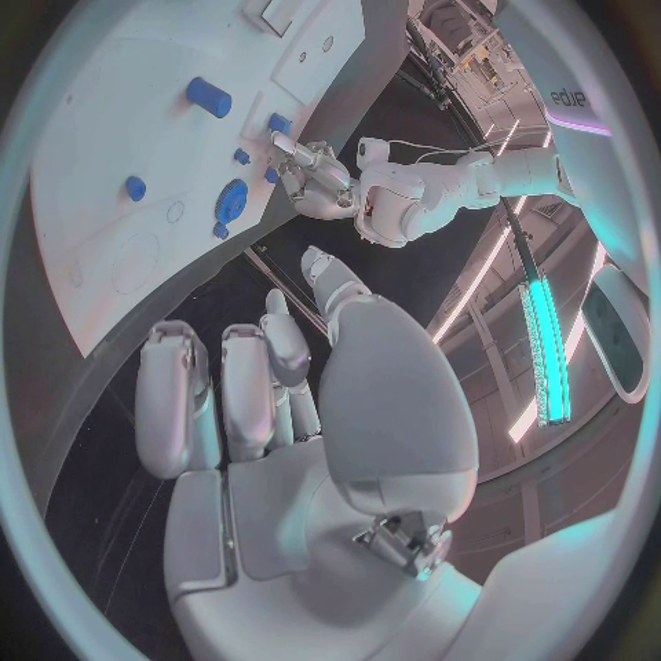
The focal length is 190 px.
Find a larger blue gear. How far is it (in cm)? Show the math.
Location: (230, 205)
Endpoints: (222, 222), (242, 181)
Apparent span = √((242 − 222)² + (222 − 181)²) = 46 px
Physical span ≈ 5.7 cm
Depth = focal length × physical span / apparent span = 190 × 5.7 / 46 = 23.5 cm
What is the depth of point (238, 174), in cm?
21.9
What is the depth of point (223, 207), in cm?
22.1
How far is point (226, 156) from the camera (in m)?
0.172
